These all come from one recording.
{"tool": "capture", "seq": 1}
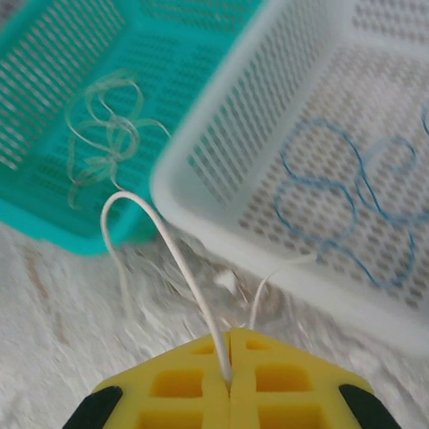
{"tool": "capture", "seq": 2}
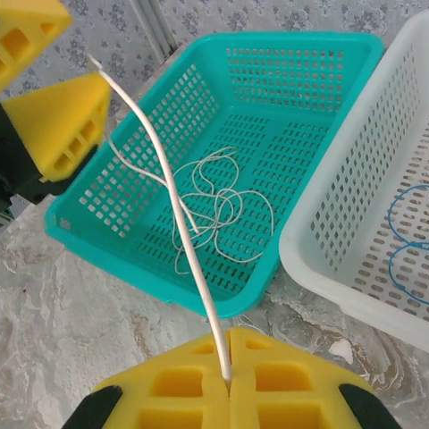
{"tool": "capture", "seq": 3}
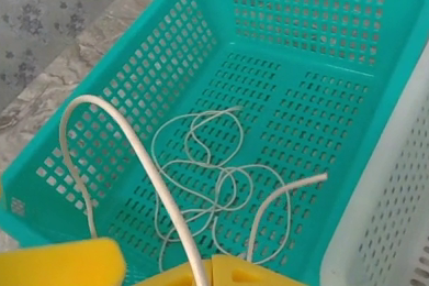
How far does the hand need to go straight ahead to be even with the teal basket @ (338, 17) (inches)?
I'd say 14 in.
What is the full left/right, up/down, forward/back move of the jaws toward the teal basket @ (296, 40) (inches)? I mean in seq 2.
3 in to the right, 3 in up and 16 in forward in the hand's frame.
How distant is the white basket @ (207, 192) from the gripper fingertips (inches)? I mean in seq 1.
About 8 in straight-line.
